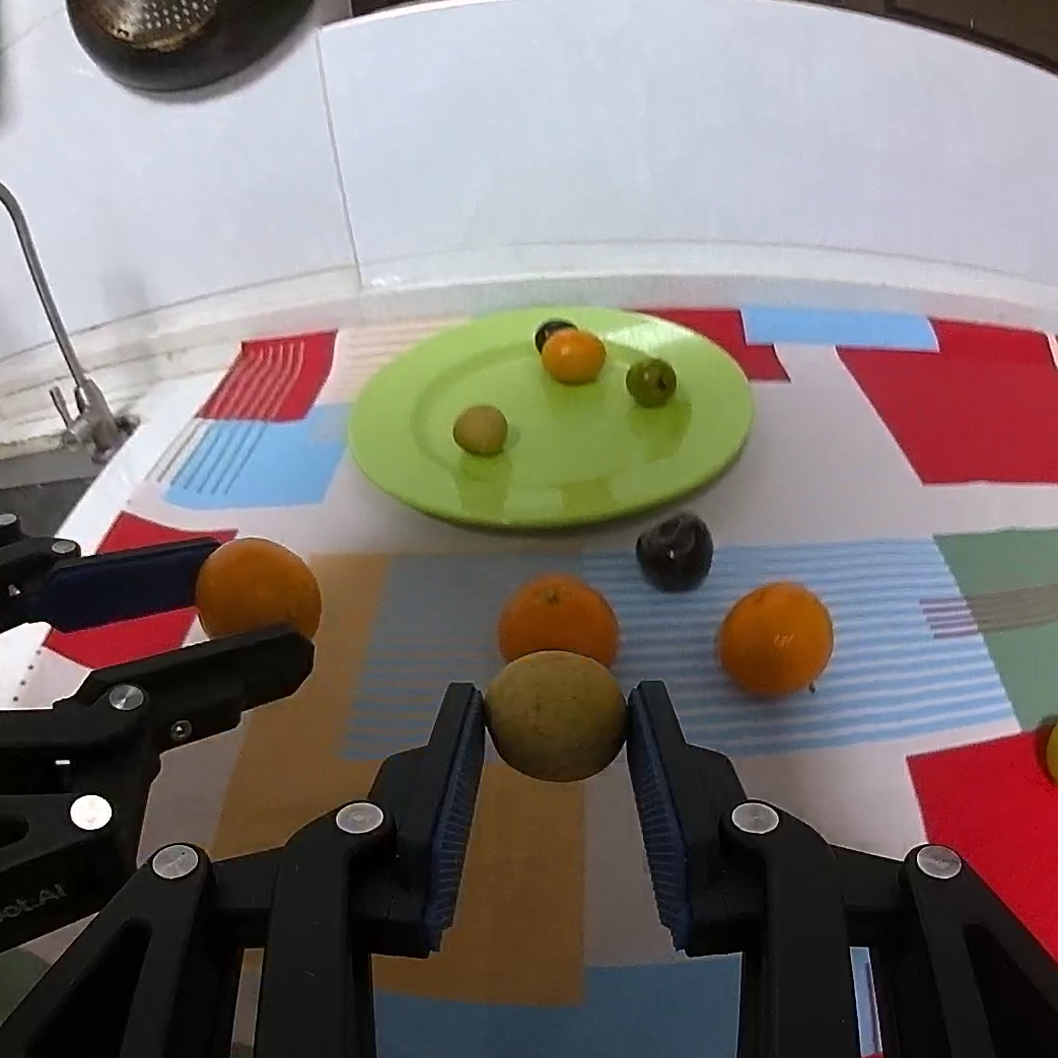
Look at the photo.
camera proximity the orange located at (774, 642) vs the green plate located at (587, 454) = orange
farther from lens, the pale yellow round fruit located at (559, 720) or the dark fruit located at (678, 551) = dark fruit
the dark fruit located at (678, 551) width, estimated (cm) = 3.0
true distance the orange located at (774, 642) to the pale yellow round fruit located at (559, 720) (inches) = 4.3
